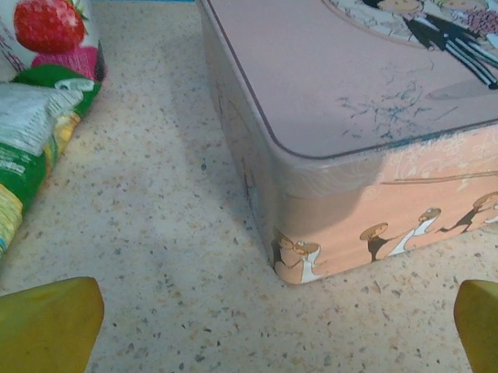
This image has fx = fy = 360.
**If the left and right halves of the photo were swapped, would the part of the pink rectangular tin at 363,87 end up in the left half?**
yes

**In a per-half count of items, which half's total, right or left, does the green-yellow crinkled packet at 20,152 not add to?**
right

